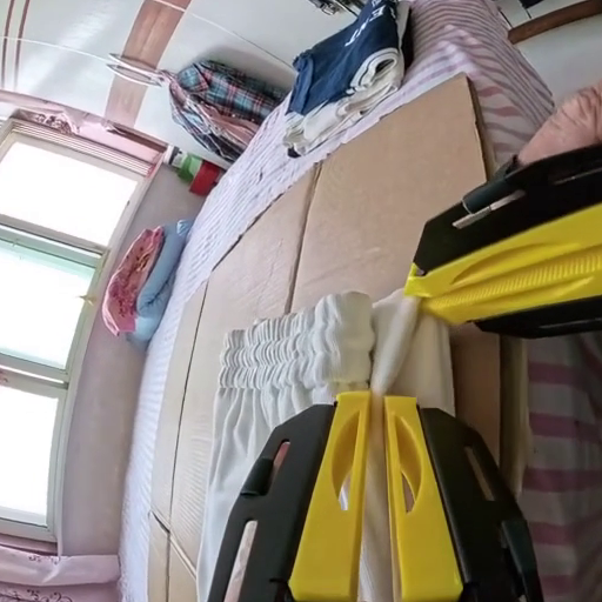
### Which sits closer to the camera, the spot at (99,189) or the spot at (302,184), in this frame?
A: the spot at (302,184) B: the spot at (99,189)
A

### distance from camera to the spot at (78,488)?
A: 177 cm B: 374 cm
A

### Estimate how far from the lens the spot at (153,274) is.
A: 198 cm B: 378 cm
A

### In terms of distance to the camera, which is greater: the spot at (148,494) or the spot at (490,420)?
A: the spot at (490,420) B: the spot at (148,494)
B

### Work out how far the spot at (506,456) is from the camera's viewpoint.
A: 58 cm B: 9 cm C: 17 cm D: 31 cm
C

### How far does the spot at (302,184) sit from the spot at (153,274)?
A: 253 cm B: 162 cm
B

